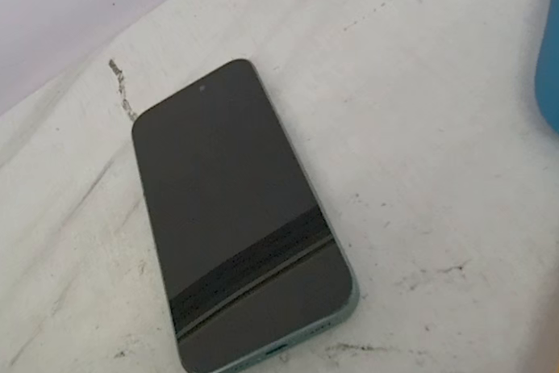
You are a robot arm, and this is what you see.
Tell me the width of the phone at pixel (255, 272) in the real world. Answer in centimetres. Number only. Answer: 7.0
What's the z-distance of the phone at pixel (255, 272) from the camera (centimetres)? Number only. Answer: 21.2
